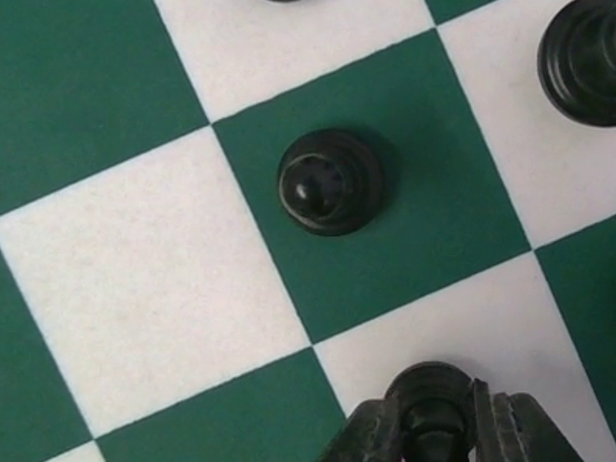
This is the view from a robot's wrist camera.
Query: what depth is the board located at (x=14, y=54) at
Result: It's 10.8 cm away.
Query: How far is the black pawn located at (x=434, y=453) from where the picture was taken?
Result: About 9.0 cm.
Query: Find the depth of the spot at (x=172, y=247).
Result: About 10.7 cm from the camera.
